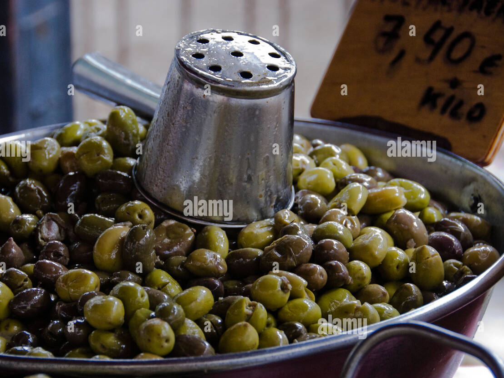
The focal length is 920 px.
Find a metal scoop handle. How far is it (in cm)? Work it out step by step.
Position in the image: (115, 83)
Opposite edges: (72, 64), (156, 104)
Apparent span = √((156 − 72)² + (104 − 64)²) = 93 px
Real span ≈ 5.8 cm
Distance from the camera = focal length × real span / apparent span = 920 × 5.8 / 93 = 57.4 cm
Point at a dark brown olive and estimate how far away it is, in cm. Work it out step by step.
Position in the image: (286, 253)
Opposite edges: (259, 263), (312, 243)
Apparent span = √((312 − 259)² + (263 − 243)²) = 57 px
Real span ≈ 2.9 cm
Distance from the camera = focal length × real span / apparent span = 920 × 2.9 / 57 = 46.8 cm
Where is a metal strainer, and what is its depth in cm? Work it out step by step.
Position in the image: (210, 126)
Opposite edges: (96, 53), (284, 206)
Apparent span = √((284 − 96)² + (206 − 53)²) = 242 px
Real span ≈ 13.0 cm
Distance from the camera = focal length × real span / apparent span = 920 × 13.0 / 242 = 49.4 cm
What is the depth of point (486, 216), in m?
0.549
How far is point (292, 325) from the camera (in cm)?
44.8
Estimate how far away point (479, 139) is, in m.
0.593
